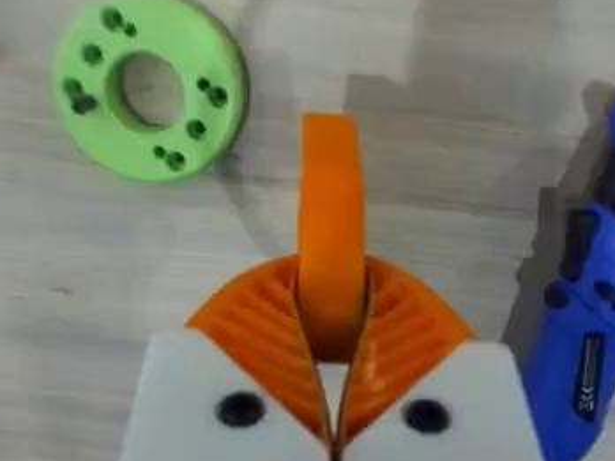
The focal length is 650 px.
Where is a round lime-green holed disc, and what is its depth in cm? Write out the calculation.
Pixel: (131, 23)
Endpoints: (53, 87), (246, 87)
Size in the image = 246 - 53 = 193 px
Real size: about 9.1 cm
Depth = focal length * real size / size in the image = 650 * 9.1 / 193 = 30.6 cm
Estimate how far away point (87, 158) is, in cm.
34.0
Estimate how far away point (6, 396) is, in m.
0.396
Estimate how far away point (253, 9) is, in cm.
30.9
